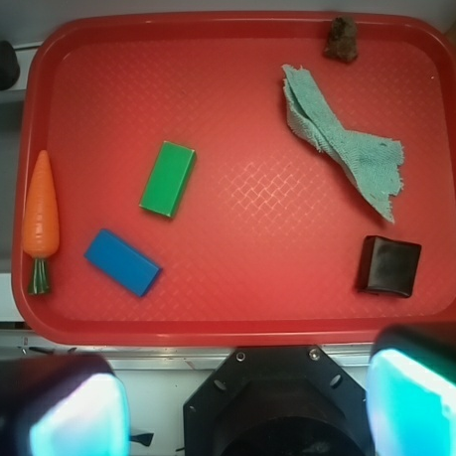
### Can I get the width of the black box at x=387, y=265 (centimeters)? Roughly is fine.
Somewhere near 5 centimeters.

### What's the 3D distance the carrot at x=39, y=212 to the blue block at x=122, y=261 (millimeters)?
About 83 millimeters.

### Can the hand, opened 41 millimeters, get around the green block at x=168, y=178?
Yes.

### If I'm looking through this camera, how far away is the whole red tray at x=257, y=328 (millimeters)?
Roughly 268 millimeters from the viewpoint.

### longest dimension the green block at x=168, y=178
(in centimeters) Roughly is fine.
Approximately 6 centimeters.

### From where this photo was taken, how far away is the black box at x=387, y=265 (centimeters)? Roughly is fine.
27 centimeters or so.

